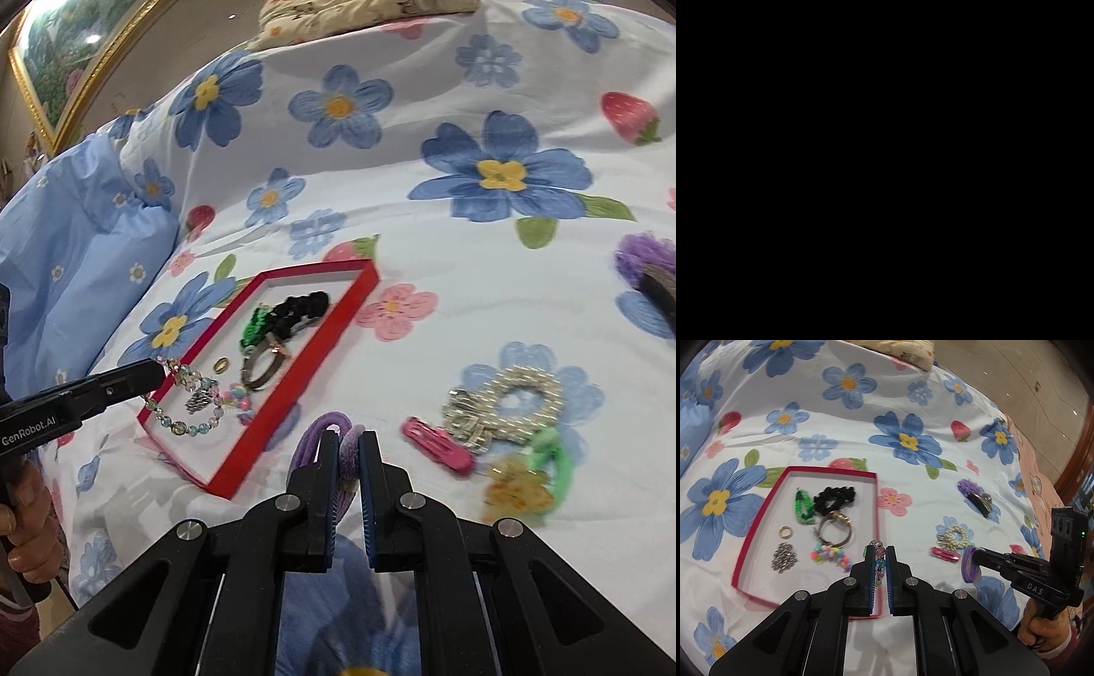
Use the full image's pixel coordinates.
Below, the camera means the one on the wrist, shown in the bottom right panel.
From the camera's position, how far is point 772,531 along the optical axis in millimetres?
229

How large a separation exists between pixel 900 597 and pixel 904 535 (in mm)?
220

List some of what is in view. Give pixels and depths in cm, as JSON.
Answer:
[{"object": "bed", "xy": [913, 405], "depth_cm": 49.9}]

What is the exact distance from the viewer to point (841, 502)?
11.32 inches

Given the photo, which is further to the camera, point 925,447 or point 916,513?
point 925,447

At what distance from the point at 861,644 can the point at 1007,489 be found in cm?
77.4

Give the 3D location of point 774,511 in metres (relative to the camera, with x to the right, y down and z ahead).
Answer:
(-0.200, 0.002, 0.257)

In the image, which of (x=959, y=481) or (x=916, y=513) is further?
(x=959, y=481)

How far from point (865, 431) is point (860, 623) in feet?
1.67

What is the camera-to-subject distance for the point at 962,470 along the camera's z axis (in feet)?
1.78

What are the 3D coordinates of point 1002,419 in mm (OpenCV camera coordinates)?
(685, -507, 580)

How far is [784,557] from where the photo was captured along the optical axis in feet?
0.68

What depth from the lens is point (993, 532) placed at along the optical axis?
13.90 inches

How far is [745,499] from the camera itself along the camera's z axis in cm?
24.0

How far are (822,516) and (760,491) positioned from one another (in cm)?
15.4

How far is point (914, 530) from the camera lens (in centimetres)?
30.0

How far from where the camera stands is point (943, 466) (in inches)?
20.05

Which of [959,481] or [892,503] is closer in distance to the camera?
[892,503]
